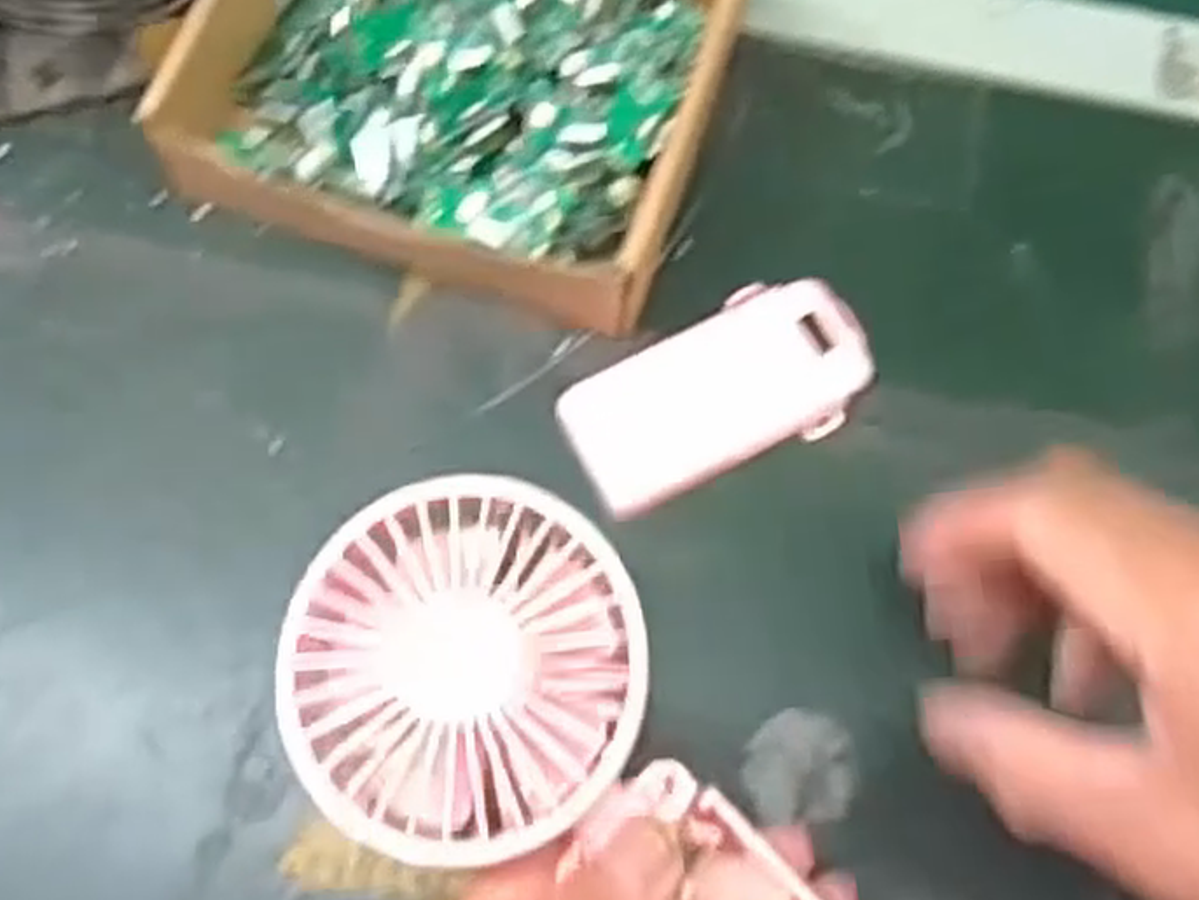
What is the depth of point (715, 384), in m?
0.402
